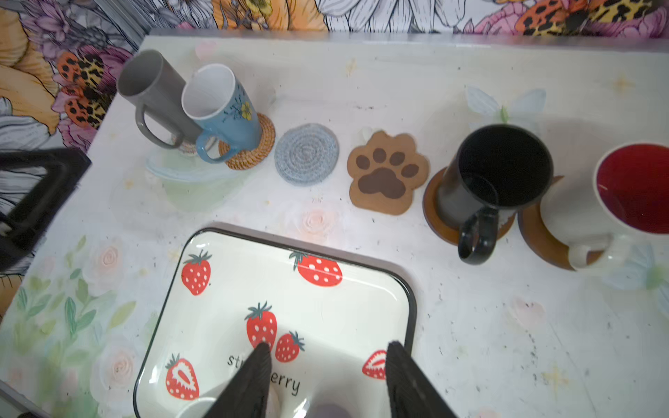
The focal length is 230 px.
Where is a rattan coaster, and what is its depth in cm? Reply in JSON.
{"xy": [247, 159], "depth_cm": 40.7}
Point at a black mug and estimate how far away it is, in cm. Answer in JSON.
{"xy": [498, 176], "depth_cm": 28.2}
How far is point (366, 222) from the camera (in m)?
0.341
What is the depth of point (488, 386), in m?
0.266
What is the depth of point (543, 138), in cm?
32.0
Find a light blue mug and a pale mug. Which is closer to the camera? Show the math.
Light blue mug: pixel (207, 92), depth ≈ 34.8 cm
Pale mug: pixel (605, 211), depth ≈ 20.6 cm
Compare the depths: 20.6 < 34.8
Closer: pale mug
